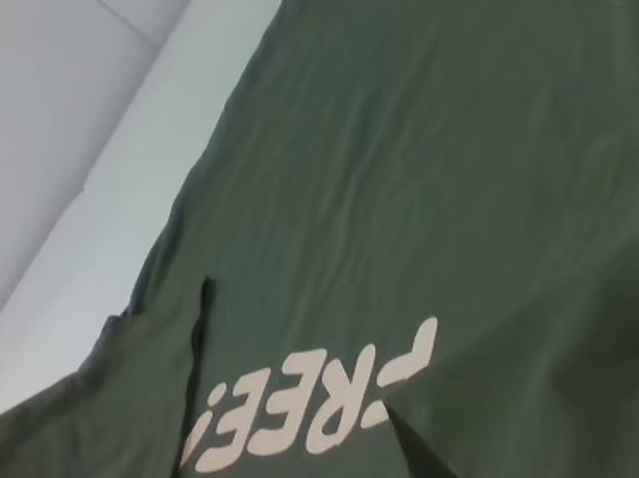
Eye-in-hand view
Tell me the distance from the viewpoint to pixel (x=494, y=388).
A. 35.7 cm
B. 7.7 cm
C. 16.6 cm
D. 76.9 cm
A.
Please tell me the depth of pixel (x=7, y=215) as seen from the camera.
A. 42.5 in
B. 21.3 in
A.
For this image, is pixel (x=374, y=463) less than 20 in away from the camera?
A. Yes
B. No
A.
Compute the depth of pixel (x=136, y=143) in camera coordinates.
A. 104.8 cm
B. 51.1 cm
A.
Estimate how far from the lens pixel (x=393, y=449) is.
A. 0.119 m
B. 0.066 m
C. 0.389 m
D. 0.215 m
C.
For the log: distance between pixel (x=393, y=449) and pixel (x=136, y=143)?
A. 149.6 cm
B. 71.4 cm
B.
